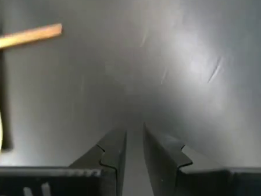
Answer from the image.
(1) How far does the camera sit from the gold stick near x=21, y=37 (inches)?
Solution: Somewhere near 8.0 in.
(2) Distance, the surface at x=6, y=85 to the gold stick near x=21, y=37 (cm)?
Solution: Estimated: 5.9 cm.
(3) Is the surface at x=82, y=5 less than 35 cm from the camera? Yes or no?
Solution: Yes.
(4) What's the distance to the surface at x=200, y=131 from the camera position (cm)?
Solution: The surface at x=200, y=131 sits about 16.9 cm away.
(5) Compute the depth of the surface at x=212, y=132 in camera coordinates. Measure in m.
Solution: 0.167 m from the camera.
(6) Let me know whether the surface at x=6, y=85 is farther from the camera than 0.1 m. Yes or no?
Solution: Yes.
